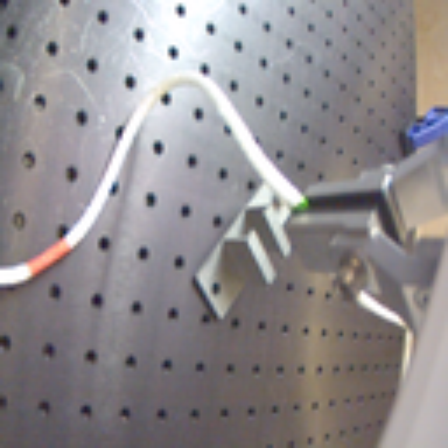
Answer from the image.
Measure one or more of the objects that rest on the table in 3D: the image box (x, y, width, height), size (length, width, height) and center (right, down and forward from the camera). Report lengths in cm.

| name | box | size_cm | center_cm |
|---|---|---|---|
| gray metal bracket | [196, 186, 94, 132] | [8.3, 3.4, 2.9] | [2.2, 1.2, 24.5] |

